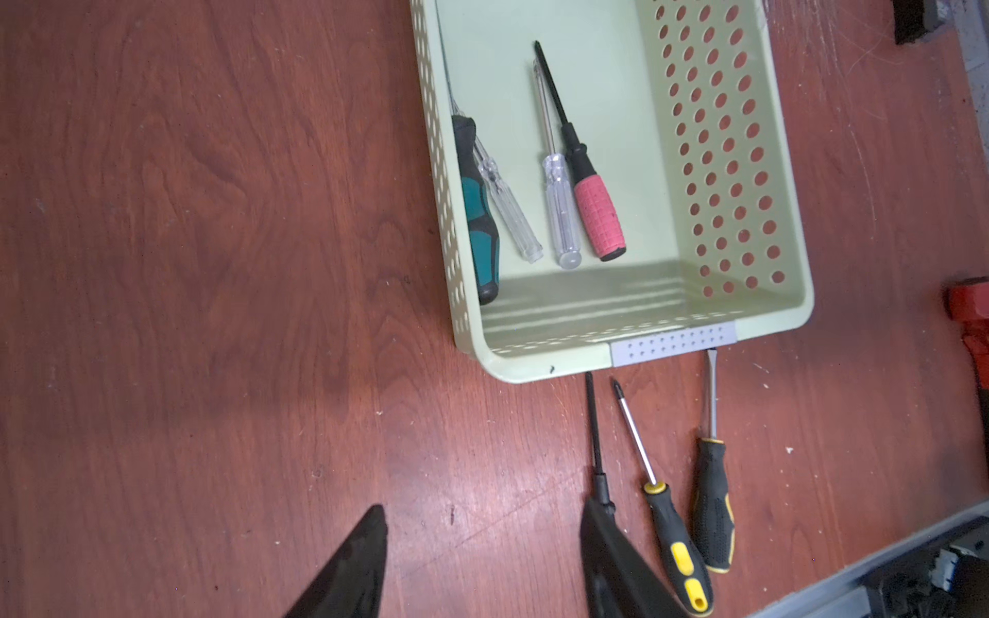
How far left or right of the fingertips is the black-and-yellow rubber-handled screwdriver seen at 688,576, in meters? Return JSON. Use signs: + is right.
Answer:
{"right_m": 0.135}
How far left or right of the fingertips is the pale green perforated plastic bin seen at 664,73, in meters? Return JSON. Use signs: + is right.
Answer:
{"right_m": 0.139}
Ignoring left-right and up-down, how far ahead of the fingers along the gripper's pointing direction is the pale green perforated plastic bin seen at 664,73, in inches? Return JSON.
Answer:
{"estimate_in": 10.3}
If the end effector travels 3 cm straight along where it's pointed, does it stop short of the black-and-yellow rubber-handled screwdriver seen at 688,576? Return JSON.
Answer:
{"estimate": true}
